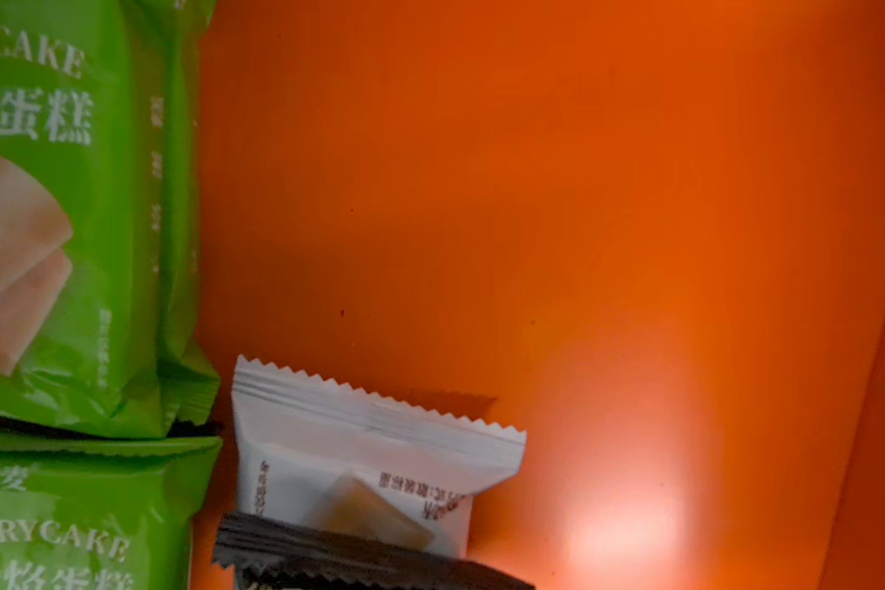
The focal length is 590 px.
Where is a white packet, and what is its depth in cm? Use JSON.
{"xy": [357, 464], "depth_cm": 11.0}
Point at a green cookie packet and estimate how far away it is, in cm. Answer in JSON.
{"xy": [26, 28], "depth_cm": 8.7}
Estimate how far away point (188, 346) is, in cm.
11.6
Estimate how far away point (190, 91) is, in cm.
10.4
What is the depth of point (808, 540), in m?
0.122
